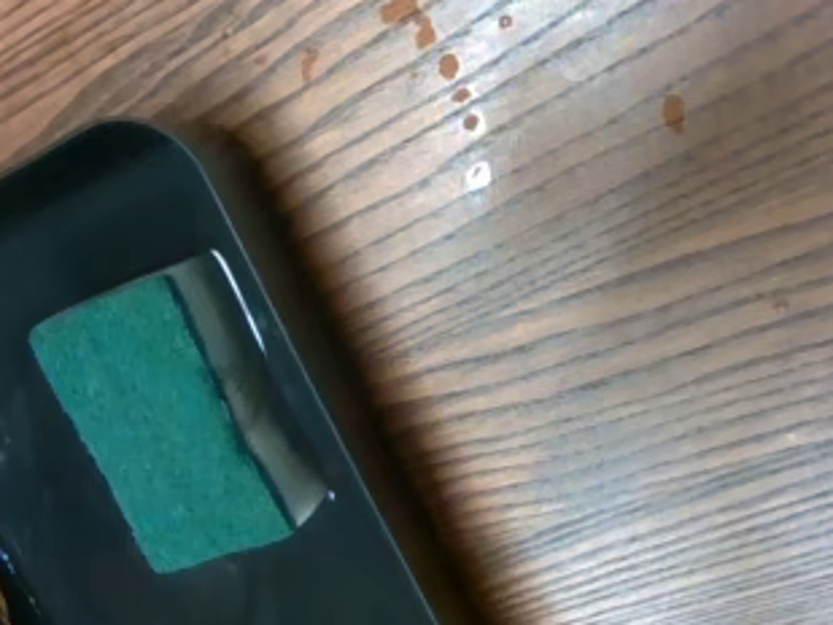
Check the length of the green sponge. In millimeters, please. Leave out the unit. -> 91
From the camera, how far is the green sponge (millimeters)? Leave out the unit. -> 264
